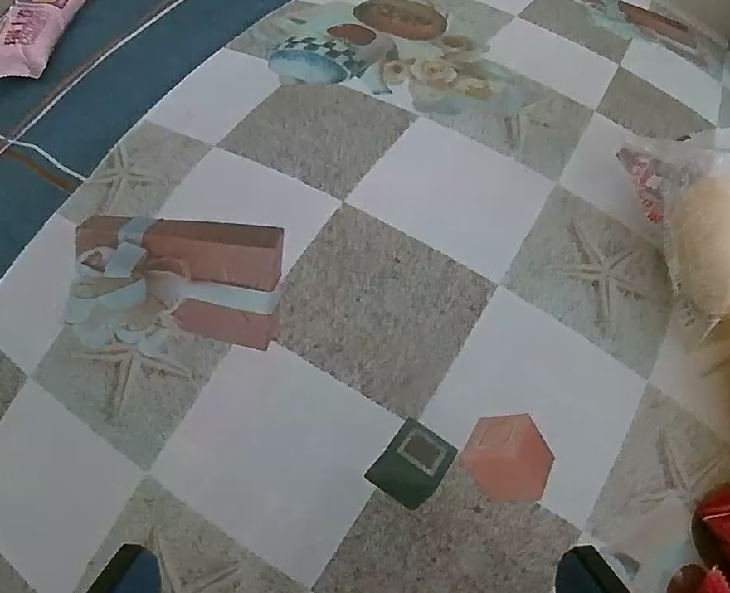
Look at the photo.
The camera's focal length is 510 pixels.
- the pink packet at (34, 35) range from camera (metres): 0.24
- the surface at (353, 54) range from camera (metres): 0.24
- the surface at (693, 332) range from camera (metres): 0.17
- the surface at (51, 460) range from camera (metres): 0.15
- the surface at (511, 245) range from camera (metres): 0.19
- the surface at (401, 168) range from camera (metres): 0.20
